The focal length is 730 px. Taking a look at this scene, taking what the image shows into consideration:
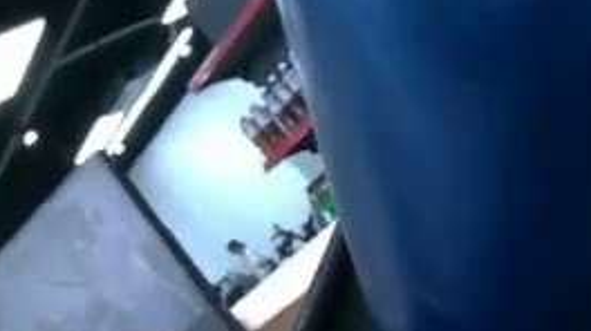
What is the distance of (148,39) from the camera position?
4.64m

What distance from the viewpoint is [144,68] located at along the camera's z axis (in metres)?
4.70

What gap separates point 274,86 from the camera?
2.48m

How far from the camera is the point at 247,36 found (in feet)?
8.01

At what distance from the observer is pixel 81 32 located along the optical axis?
15.245 ft

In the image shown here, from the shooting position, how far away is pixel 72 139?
480.7 cm

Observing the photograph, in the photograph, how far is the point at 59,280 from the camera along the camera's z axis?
720 millimetres

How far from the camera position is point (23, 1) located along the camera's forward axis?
4.27m

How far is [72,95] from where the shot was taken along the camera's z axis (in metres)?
4.69
